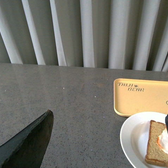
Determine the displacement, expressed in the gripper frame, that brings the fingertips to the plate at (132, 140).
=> right 3.3 inches, down 8.7 inches and forward 6.1 inches
